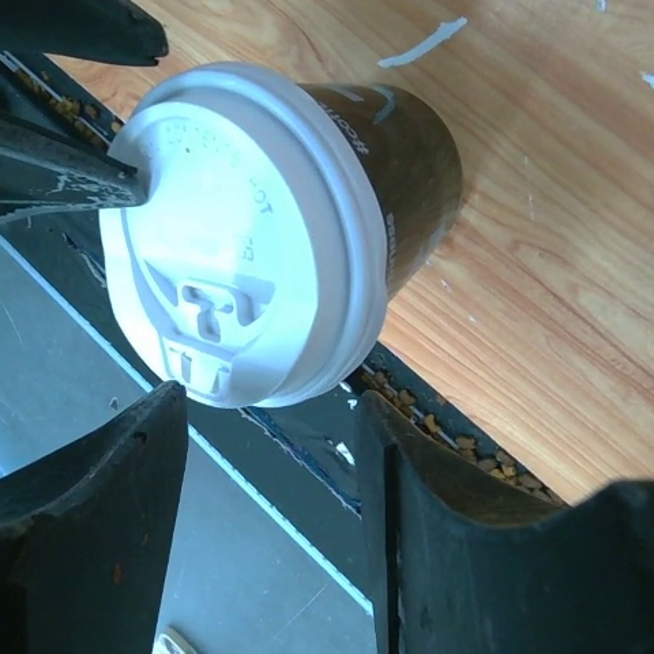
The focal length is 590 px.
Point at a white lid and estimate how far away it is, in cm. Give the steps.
Pixel: (248, 285)
Endpoints: (222, 64), (263, 405)
Size in the image = sqrt((263 - 222)^2 + (405 - 64)^2) = 343 px
Real size ≈ 8.1 cm
Depth = focal length * real size / size in the image = 590 * 8.1 / 343 = 13.9 cm
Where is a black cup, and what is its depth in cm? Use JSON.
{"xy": [393, 128], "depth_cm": 16.6}
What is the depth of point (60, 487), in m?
0.080
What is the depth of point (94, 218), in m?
0.348
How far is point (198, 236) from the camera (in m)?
0.147
